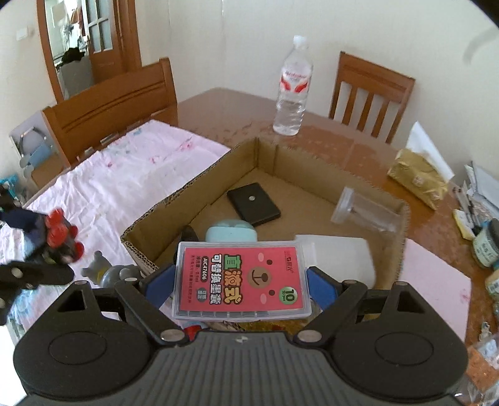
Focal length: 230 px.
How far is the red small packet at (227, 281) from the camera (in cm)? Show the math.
Actual size ≈ 7.6 cm
Endpoints: (175, 282), (306, 281)
Apparent size = sqrt((306 - 175)^2 + (282 - 281)^2) = 131 px
Distance = focal length * actual size / apparent size = 230 * 7.6 / 131 = 13.3 cm
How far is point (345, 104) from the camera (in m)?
0.99
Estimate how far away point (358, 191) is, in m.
0.29
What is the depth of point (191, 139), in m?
0.45
